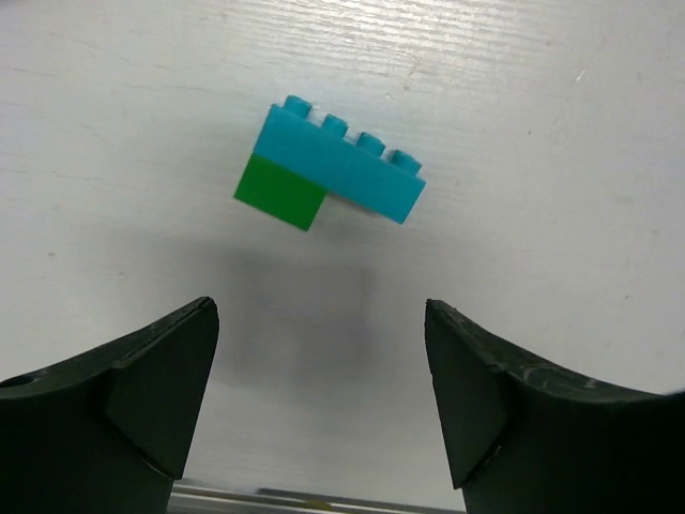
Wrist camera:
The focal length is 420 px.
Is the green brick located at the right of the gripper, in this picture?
no
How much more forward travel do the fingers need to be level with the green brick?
1.6 inches
